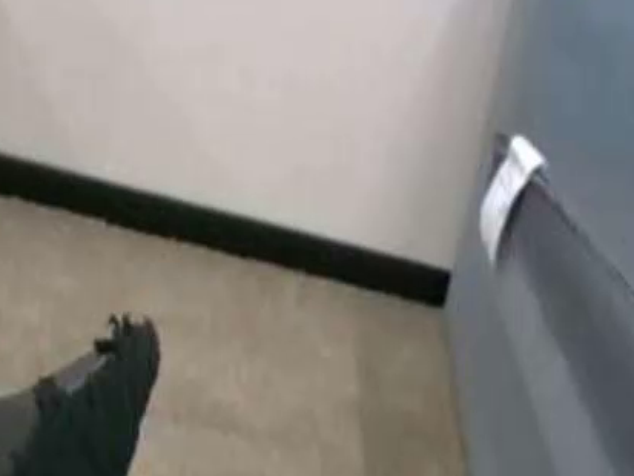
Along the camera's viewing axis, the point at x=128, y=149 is 111.8 cm out.
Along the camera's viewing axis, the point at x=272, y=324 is 102.8 cm out.
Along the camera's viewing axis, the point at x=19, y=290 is 95.8 cm out.
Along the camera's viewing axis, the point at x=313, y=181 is 112.9 cm out.
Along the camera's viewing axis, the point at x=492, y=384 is 76.0 cm out.
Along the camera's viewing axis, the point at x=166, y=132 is 111.0 cm out.
